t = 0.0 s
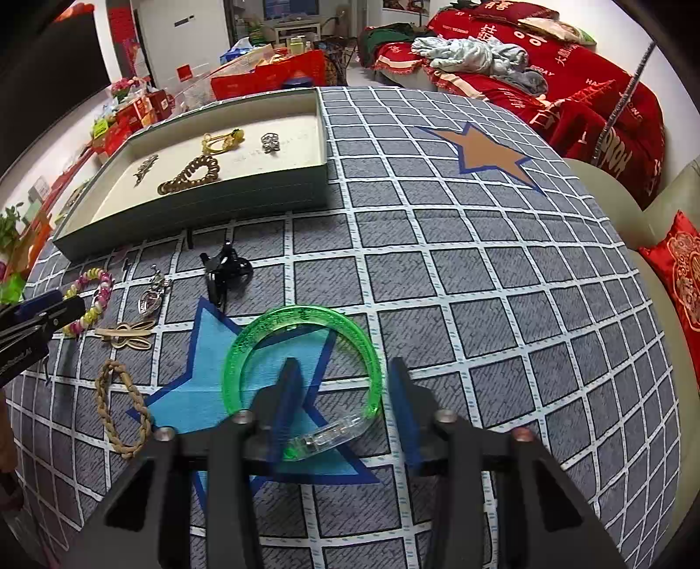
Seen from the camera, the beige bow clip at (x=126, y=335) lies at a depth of 13.6 cm.
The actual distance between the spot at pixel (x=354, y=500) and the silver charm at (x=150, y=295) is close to 17.1 cm.
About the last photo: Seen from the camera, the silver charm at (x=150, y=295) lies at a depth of 14.8 cm.
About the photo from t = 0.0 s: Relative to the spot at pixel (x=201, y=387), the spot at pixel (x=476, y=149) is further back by 12.2 cm.
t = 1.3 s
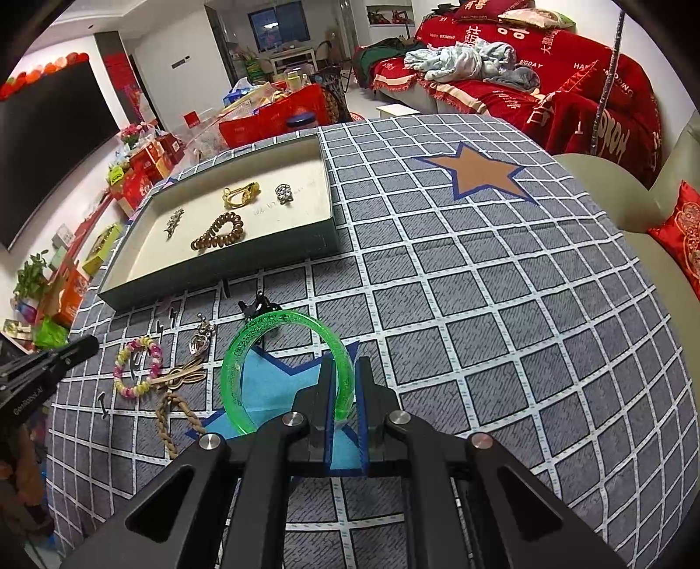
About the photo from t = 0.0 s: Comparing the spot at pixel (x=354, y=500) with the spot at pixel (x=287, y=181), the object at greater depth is the spot at pixel (x=287, y=181).
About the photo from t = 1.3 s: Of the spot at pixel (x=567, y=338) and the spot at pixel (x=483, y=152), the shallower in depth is the spot at pixel (x=567, y=338).
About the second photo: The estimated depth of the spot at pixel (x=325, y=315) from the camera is 19.5 cm.
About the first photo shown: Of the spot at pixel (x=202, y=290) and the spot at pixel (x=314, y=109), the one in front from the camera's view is the spot at pixel (x=202, y=290).
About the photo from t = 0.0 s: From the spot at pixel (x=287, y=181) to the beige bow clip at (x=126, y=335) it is 15.1 cm.
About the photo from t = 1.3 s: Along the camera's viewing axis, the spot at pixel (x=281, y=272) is 22.7 cm out.
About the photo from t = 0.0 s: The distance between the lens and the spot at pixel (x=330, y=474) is 10.4 cm.
